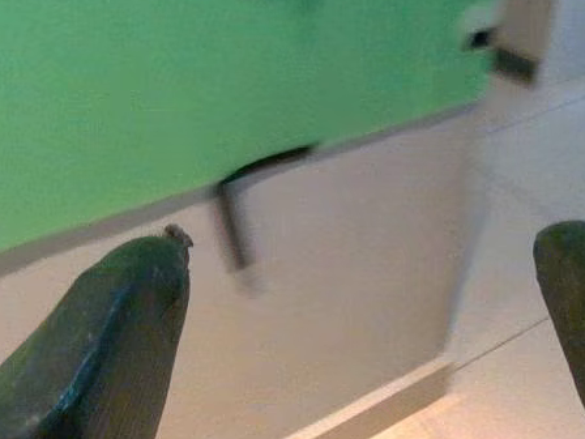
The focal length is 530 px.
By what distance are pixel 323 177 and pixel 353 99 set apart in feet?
0.25

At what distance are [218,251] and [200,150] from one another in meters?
0.11

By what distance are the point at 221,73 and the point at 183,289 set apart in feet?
0.98

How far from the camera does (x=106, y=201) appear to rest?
39.5cm

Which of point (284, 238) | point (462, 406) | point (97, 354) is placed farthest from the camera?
point (462, 406)

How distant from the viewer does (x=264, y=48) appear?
1.227ft

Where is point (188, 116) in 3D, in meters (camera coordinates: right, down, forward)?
(-0.073, -0.073, 0.381)

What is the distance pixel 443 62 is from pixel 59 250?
353 millimetres

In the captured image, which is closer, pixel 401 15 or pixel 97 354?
pixel 97 354

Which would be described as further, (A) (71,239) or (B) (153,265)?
(A) (71,239)

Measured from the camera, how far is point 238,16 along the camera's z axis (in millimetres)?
350

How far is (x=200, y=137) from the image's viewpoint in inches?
15.57

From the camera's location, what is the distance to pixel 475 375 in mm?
901

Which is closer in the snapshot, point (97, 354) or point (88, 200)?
point (97, 354)

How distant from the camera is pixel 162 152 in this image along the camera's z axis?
38.9cm

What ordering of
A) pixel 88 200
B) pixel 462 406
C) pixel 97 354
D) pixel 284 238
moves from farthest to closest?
pixel 462 406
pixel 284 238
pixel 88 200
pixel 97 354

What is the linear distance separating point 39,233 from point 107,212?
0.05 meters

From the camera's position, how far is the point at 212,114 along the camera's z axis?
1.273 ft

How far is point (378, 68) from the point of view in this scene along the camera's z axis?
17.10 inches

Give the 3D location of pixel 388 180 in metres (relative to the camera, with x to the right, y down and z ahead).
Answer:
(0.096, -0.039, 0.530)

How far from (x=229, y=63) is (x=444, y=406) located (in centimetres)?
71.4

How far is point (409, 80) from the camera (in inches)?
18.09

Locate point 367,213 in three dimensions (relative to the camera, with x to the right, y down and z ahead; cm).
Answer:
(7.7, -0.6, 54.5)
